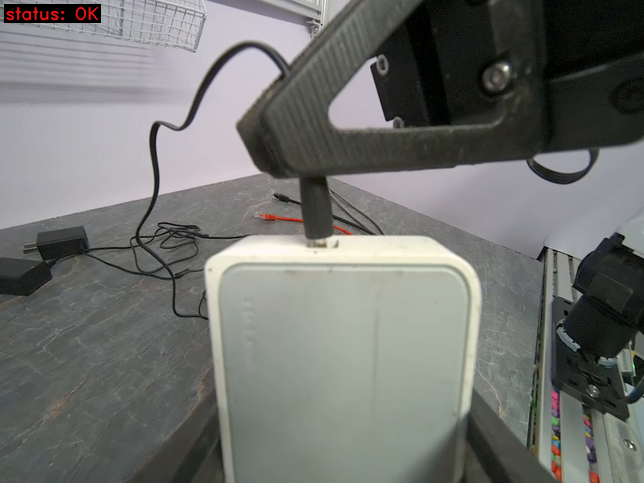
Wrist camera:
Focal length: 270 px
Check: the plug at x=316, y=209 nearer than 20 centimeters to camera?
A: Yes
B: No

A

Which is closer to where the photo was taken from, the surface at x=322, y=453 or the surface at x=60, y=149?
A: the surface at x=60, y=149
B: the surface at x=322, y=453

B

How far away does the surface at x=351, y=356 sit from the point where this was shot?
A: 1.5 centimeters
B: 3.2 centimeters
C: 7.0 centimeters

C

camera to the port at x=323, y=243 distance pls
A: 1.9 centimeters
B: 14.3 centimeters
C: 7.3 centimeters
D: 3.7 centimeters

C

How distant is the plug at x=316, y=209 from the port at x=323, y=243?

0.9 centimeters

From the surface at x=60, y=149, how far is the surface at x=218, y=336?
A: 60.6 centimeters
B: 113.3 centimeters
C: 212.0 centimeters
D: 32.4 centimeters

A

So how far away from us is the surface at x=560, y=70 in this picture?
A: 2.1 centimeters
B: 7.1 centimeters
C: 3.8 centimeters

B

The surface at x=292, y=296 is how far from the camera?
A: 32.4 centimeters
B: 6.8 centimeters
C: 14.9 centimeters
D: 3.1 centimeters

B

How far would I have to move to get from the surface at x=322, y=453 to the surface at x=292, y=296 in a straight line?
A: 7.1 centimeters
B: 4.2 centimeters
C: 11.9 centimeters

B

